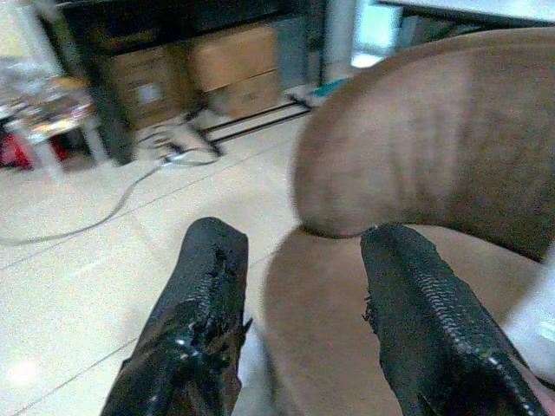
Could you tell me how far apart the surface at <401, 32> and the surface at <399, 80> really are? Reply in plain English.
Going straight from the surface at <401, 32> to the surface at <399, 80> covers 47 cm.
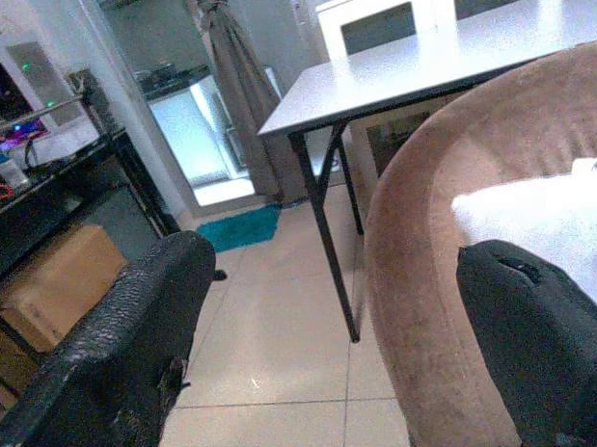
Could you tell me how far apart the surface at <24, 90> and the surface at <339, 9> really are? Reply in plain English.
Going straight from the surface at <24, 90> to the surface at <339, 9> covers 109 cm.
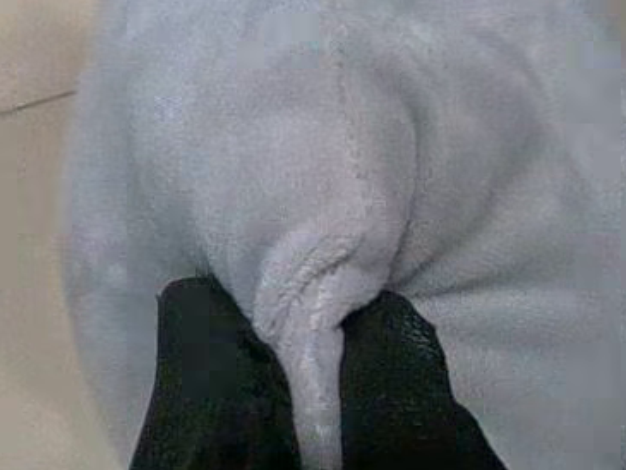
Could you tell me how far apart the surface at <522, 210> and the surface at <421, 349> really are? Reply in plain English.
Going straight from the surface at <522, 210> to the surface at <421, 349> covers 5 cm.
